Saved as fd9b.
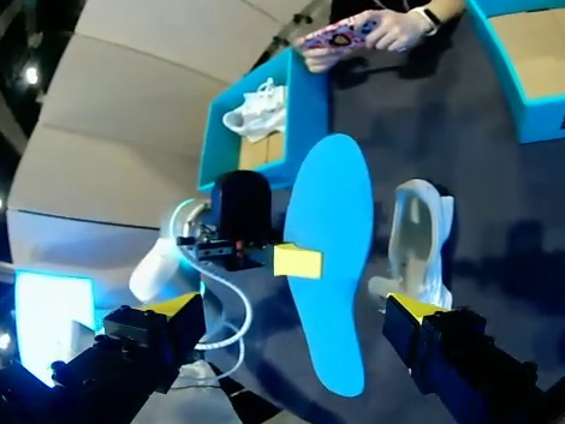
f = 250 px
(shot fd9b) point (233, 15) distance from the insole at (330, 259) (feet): 7.5
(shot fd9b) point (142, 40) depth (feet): 5.0
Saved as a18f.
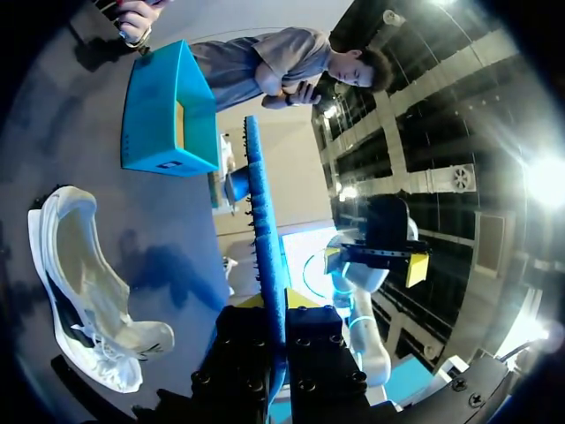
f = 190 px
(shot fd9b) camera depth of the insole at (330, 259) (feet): 0.6
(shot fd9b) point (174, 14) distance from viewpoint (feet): 4.8
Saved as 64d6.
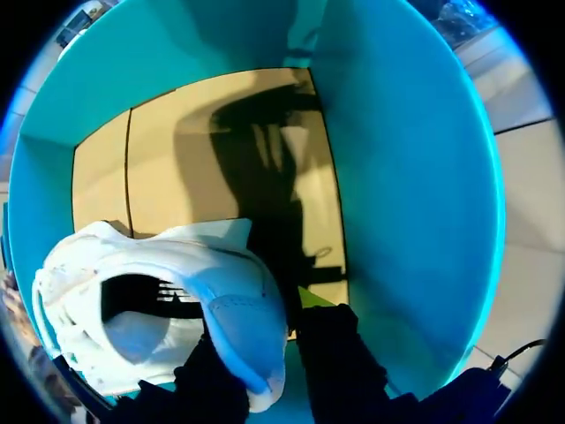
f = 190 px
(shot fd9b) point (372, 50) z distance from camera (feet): 1.6
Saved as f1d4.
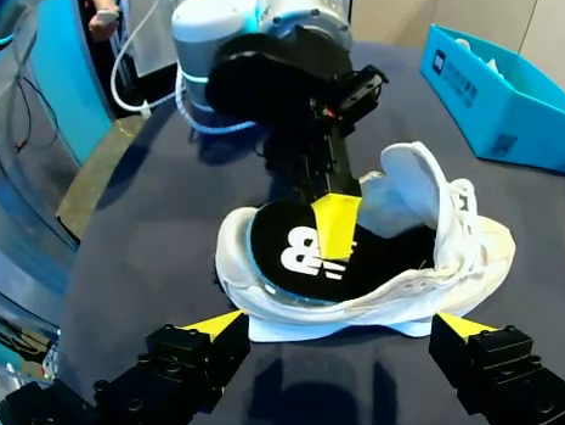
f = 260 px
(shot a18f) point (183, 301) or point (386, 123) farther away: point (386, 123)
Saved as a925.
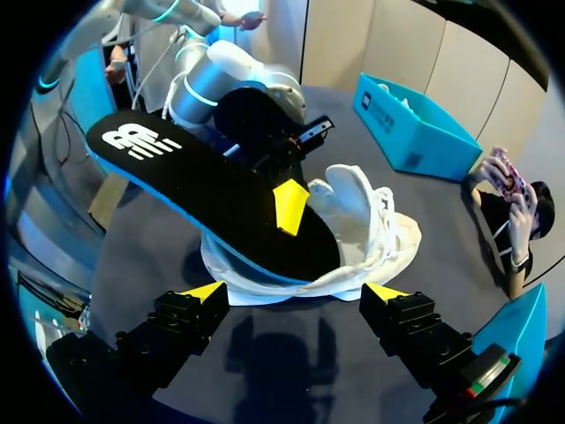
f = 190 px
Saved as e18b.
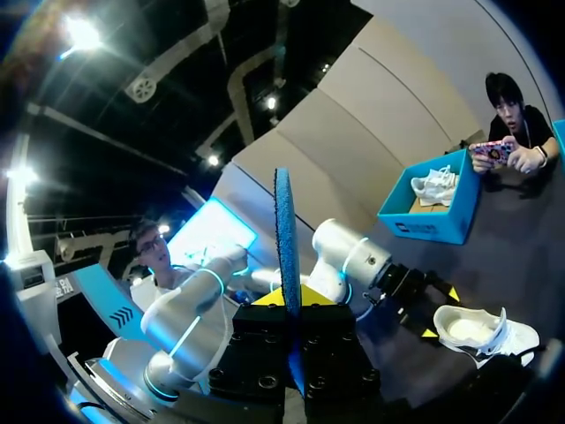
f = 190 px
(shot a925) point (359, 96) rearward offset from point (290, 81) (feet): 0.9
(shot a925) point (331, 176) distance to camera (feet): 0.5
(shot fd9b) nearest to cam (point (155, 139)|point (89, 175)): point (89, 175)
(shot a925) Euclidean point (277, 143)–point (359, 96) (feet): 1.7
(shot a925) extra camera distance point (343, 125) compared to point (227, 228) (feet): 1.2
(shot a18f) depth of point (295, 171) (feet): 8.1
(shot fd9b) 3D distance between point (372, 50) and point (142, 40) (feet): 6.7
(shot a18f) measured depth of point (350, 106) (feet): 13.8
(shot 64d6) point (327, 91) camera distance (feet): 0.4
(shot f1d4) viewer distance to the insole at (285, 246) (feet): 0.5
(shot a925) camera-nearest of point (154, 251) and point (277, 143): point (277, 143)
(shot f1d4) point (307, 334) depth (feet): 0.7
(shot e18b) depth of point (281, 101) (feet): 16.6
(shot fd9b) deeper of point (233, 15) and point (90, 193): point (233, 15)
